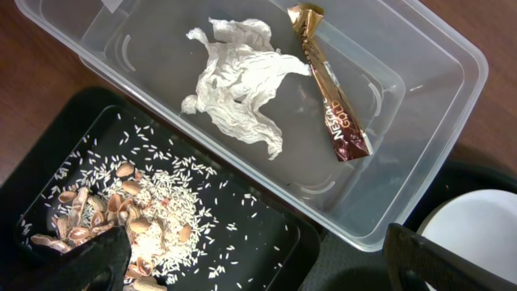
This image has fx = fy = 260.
The sideways correction needed to align the end effector with the brown snack wrapper seen at (350, 142) is 9.5 centimetres to the right.
The sideways correction needed to align the end effector with the white tissue seen at (241, 78) is 1.7 centimetres to the left.
The sideways correction needed to align the end effector with the shallow black tray seen at (86, 120) is 17.6 centimetres to the left.
Ignoring sideways offset, the brown snack wrapper seen at (350, 142) is ahead of the fingertips along the gripper's pointing direction by 17.4 centimetres.
